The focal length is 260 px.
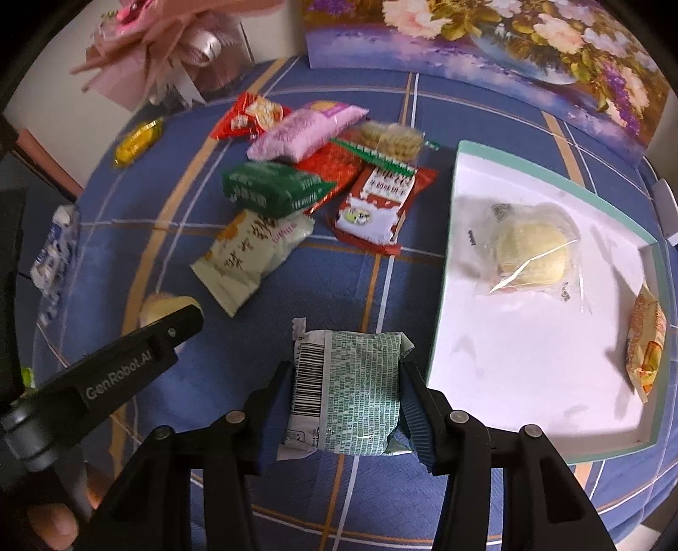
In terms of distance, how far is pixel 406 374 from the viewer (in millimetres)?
102

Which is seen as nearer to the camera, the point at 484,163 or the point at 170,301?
the point at 170,301

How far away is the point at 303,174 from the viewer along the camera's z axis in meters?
0.175

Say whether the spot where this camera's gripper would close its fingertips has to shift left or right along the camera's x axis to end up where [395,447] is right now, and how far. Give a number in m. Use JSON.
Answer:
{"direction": "right", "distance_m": 0.024}

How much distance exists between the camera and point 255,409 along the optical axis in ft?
0.262

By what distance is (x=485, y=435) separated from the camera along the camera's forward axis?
62 mm

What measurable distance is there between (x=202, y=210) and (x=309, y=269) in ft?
0.433

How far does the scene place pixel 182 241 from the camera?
0.207 metres

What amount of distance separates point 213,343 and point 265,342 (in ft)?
0.146

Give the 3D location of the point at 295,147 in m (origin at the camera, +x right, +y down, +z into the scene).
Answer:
(-0.037, -0.118, 0.177)

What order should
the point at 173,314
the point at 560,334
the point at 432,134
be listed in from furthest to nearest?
the point at 432,134 > the point at 560,334 > the point at 173,314

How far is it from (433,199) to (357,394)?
0.160m

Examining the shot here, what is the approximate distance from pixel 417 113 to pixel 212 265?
0.835 ft

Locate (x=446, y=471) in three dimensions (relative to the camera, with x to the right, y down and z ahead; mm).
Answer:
(31, 52, 60)

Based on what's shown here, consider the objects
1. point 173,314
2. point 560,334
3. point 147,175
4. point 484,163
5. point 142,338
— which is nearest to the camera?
point 142,338

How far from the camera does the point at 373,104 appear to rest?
23.2cm

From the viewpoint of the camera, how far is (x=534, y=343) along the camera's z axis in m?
0.148

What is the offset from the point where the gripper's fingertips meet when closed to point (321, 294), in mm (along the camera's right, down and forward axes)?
(-16, -39, 49)

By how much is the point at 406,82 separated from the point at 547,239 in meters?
0.274

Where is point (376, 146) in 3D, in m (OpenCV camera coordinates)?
(0.024, -0.107, 0.160)

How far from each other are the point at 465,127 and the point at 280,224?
21.9 cm

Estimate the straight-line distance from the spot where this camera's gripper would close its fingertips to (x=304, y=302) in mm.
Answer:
65

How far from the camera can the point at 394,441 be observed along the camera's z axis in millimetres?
106

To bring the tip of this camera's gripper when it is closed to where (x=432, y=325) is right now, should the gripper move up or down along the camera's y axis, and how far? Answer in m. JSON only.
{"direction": "up", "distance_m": 0.019}

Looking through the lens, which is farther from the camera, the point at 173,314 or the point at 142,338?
the point at 173,314

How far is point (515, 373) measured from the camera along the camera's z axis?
145 millimetres

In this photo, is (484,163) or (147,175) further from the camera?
(147,175)
